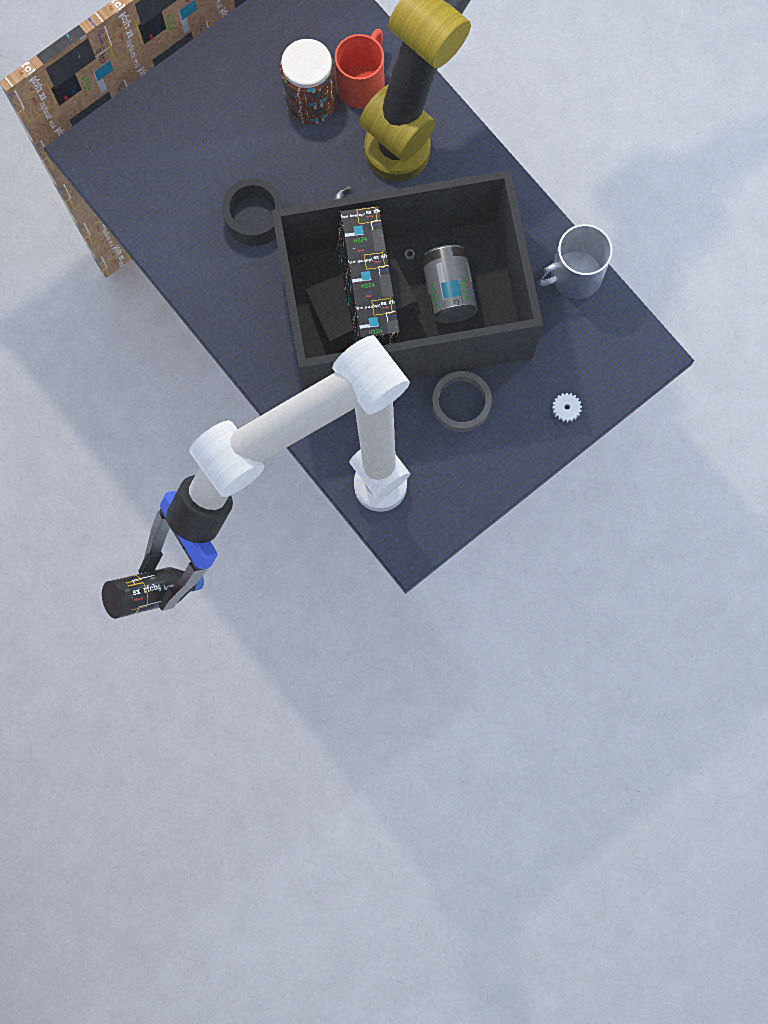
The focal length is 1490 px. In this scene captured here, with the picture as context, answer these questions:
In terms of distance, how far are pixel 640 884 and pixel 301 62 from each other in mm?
1639

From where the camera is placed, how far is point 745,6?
127.56 inches

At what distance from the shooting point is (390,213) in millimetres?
2390

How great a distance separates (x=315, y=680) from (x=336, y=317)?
85.6cm

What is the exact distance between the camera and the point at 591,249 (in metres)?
2.460

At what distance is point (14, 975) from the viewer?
2.841m

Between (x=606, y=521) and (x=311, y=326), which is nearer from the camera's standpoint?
(x=311, y=326)

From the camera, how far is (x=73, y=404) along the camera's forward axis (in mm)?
3069

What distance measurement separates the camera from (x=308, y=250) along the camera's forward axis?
2479 mm

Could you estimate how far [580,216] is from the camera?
314.4cm

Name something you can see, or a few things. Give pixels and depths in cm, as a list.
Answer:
- mug (360, 68): 255.4 cm
- bottle (141, 591): 198.0 cm

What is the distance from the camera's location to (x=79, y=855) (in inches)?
113.58

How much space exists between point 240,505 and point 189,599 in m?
0.216

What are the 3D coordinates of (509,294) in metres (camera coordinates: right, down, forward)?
(0.208, -0.361, 2.471)

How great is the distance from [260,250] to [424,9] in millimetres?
505

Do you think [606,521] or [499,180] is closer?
[499,180]

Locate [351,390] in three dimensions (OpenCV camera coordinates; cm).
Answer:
(-3.9, -14.5, 177.8)

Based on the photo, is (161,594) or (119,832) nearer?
(161,594)
